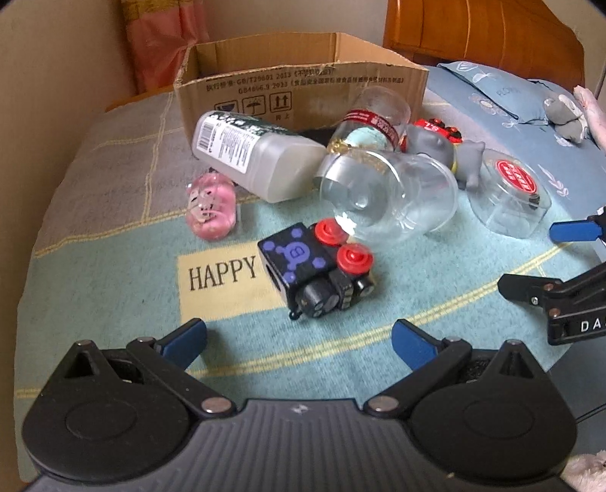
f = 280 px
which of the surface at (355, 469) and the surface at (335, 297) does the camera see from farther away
the surface at (335, 297)
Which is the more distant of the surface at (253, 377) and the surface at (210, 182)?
Looks like the surface at (210, 182).
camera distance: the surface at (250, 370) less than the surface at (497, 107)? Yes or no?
yes
